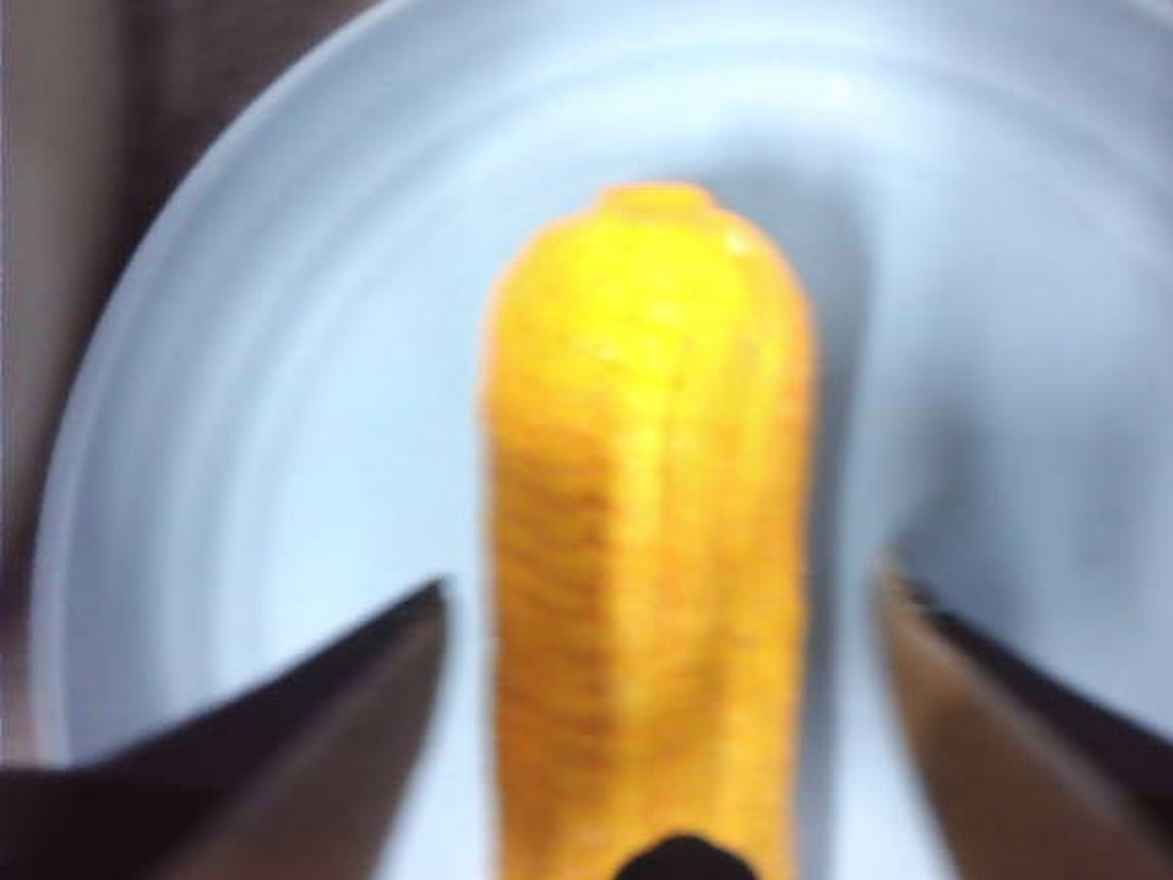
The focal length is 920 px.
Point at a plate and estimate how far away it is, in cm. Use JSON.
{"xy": [1028, 180], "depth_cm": 13.3}
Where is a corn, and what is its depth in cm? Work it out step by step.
Pixel: (646, 399)
Edges: (493, 549), (802, 549)
Apparent span = 802 - 493 = 309 px
True span: about 3.9 cm
Distance from the camera = focal length * true span / apparent span = 920 * 3.9 / 309 = 11.6 cm
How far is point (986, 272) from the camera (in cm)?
13.7
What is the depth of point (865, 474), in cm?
14.0
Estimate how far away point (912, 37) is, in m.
0.131
